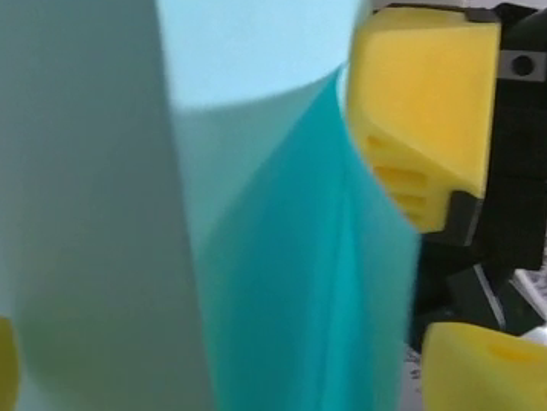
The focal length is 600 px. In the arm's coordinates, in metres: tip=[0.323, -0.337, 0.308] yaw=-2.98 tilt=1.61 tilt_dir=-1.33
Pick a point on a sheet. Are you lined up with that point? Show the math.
Sheet: pixel (42, 63)
Spot straight below the gripper: (96, 387)
Error right in the image ≈ -0.051 m
Error up in the image ≈ -0.003 m
Image right, in the arm's axes = (cos(yaw), sin(yaw)) = (cos(-2.98), sin(-2.98)) = (-0.987, -0.161)
Image up, in the arm's axes = (-sin(yaw), cos(yaw)) = (0.161, -0.987)
Move = error right × image right + error up × image up = -0.051 × (-0.987, -0.161) + (-0.003) × (0.161, -0.987) = (0.050, 0.011) m
Target = tip + move = (0.323, -0.337) + (0.050, 0.011) = (0.373, -0.326) m
Distance to move = √(0.050² + 0.011²) = 0.051 m
Lined up (within 0.02 m)? 0.051 ≥ 0.02, so no
